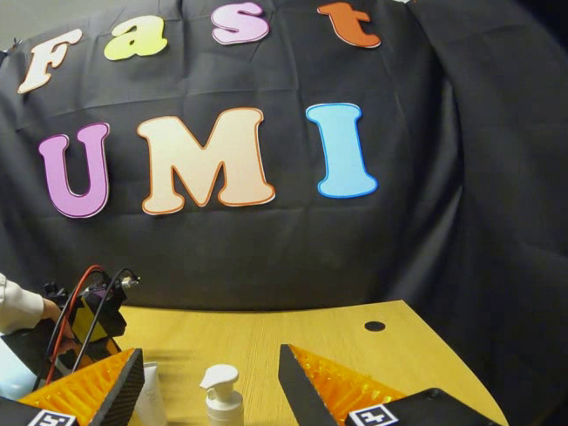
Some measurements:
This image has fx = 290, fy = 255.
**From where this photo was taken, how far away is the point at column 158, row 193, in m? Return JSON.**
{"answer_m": 0.695}

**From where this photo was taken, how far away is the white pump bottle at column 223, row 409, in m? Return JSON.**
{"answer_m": 0.239}

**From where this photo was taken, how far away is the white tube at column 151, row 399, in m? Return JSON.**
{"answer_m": 0.253}

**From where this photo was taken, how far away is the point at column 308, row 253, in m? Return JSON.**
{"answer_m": 0.741}

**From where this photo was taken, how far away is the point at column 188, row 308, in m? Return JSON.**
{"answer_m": 0.731}

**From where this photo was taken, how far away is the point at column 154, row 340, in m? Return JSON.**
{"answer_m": 0.551}

